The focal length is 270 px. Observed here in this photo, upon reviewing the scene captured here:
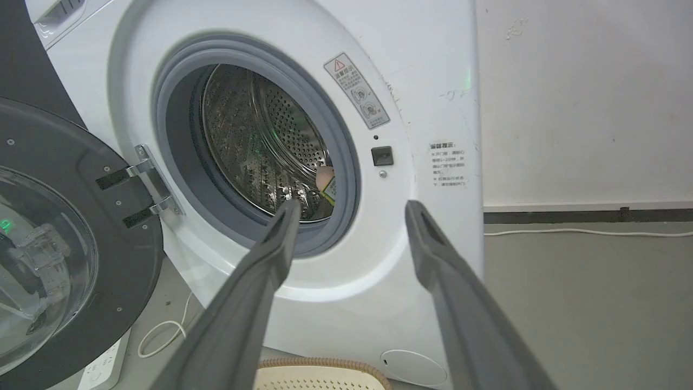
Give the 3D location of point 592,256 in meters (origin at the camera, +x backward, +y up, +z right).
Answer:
(-0.651, -0.168, 0.633)

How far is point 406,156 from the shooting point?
0.929ft

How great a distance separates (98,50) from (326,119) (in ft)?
1.121

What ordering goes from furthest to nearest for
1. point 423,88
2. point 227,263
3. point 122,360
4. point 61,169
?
point 122,360, point 227,263, point 61,169, point 423,88

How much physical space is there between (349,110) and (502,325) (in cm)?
25.4

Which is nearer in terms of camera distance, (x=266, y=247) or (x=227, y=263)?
(x=266, y=247)

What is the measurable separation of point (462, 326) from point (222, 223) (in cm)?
48.0

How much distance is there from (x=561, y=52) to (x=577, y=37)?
0.132 ft

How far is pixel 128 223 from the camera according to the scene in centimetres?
43.6

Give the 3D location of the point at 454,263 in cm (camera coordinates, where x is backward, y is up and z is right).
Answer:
(-8.1, -2.2, 3.4)

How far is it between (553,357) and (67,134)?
911mm

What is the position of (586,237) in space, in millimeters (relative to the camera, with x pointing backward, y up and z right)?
(-707, -129, 668)

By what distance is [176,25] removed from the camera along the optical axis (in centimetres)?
30.7

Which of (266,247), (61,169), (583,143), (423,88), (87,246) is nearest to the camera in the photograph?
(266,247)

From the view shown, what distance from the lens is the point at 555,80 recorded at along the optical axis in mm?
622

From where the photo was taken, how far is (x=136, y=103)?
39.8cm

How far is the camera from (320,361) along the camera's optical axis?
453mm

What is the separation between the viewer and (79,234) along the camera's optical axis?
0.398 m

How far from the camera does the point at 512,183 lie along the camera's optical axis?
77.4cm

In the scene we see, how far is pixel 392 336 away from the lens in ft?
1.399

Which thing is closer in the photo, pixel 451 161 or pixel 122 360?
pixel 451 161

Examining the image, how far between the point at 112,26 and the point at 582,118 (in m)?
0.939

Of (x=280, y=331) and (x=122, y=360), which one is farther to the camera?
(x=122, y=360)
